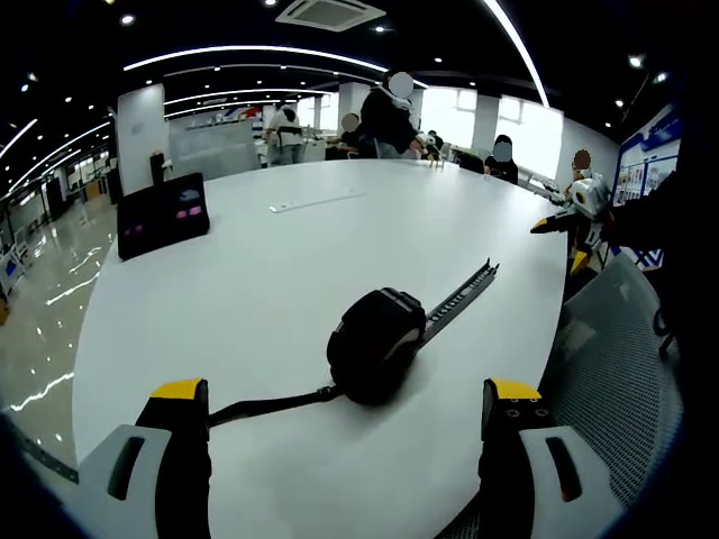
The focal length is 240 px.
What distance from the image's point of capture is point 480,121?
4.003 meters

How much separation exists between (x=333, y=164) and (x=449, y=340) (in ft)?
3.674

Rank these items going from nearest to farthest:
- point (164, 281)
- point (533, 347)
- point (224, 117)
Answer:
1. point (533, 347)
2. point (164, 281)
3. point (224, 117)

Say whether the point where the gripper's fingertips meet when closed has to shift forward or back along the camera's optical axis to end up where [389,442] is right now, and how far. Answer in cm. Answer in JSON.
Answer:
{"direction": "forward", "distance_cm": 4.3}

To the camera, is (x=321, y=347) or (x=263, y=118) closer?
(x=321, y=347)

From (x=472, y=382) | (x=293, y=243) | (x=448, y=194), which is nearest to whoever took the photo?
(x=472, y=382)

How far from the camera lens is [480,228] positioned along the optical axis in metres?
0.561

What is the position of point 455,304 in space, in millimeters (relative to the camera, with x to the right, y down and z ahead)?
(131, 40, 286)

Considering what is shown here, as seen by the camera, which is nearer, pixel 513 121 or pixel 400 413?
pixel 400 413

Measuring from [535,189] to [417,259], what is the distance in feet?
9.877

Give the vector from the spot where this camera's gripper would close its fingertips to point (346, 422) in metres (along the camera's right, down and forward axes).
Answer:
(-0.010, 0.068, 0.057)

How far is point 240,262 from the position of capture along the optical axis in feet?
1.171

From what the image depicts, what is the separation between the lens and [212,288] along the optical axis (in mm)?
298

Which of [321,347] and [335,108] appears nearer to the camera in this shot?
[321,347]

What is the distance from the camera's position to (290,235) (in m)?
0.443

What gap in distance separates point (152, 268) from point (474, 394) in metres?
0.527

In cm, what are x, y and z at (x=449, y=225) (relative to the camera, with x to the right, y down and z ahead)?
(23.8, -12.1, 54.9)

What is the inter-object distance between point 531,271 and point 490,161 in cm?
198.0

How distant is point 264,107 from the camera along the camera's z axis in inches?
206.85

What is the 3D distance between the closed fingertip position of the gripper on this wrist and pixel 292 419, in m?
0.101

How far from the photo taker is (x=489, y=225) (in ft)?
1.957

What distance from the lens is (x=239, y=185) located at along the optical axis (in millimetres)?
762

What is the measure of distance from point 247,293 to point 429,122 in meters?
6.488

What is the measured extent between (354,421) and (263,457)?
0.084 meters

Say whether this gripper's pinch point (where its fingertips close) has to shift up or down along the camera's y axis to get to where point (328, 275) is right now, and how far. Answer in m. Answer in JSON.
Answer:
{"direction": "up", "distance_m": 0.056}

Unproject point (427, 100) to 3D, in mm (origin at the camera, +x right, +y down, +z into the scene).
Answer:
(1905, -4495, 4752)

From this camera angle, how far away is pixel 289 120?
95.83 inches
